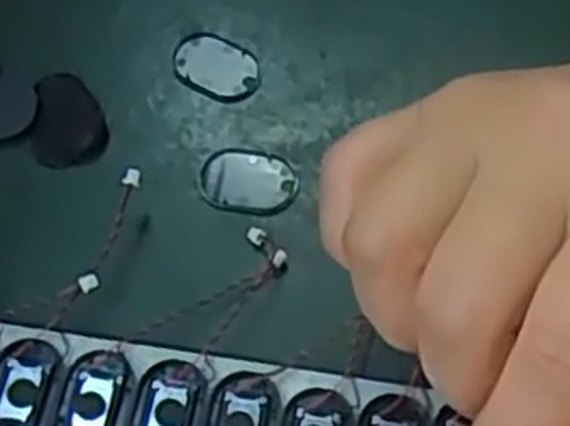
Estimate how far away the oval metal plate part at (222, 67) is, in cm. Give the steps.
Endpoints: (176, 47), (257, 88)
Real size ≈ 2.9 cm
Apparent size = √((257 - 176)² + (88 - 47)²) = 91 px
Focal length ≈ 1030 px
Distance from the camera = focal length × real size / apparent size = 1030 × 2.9 / 91 = 32.8 cm
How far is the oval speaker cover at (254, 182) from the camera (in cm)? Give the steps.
Endpoints: (199, 174), (298, 191)
Real size ≈ 3.0 cm
Apparent size = √((298 - 199)² + (191 - 174)²) = 100 px
Distance from the camera = focal length × real size / apparent size = 1030 × 3.0 / 100 = 30.9 cm
